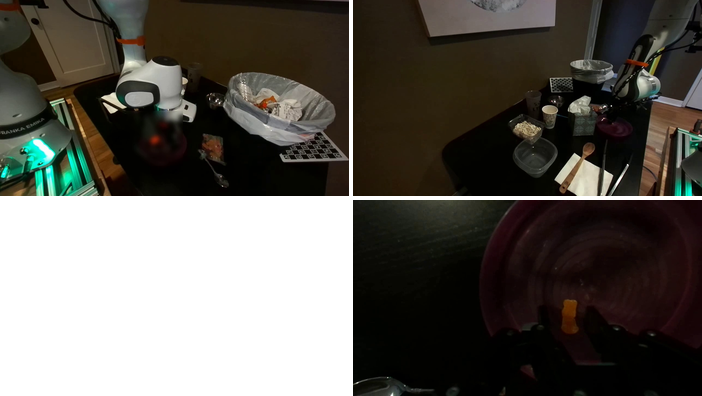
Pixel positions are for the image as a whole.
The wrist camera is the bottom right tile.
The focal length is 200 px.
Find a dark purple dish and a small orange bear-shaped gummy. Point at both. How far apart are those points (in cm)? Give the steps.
Dark purple dish: at (495, 268), depth: about 15.1 cm
Small orange bear-shaped gummy: at (570, 317), depth: about 16.8 cm
Difference across the image: about 7.2 cm
Depth difference = 16.8 - 15.1 = 1.7 cm
Straight-line distance = sqrt(difference across the image^2 + depth difference^2) = sqrt(7.2^2 + 1.7^2) = 7.4 cm
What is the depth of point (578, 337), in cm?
18.3
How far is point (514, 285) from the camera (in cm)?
16.7
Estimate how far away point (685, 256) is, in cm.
15.4
